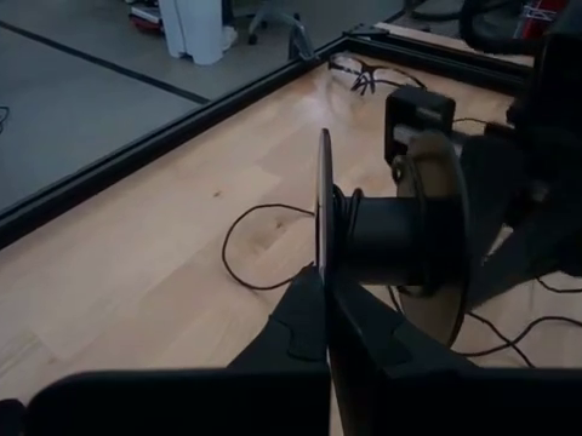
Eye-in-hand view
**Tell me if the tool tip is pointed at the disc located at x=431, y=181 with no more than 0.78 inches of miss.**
no

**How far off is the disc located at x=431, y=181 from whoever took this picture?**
6 inches

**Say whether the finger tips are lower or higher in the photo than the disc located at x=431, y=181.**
lower

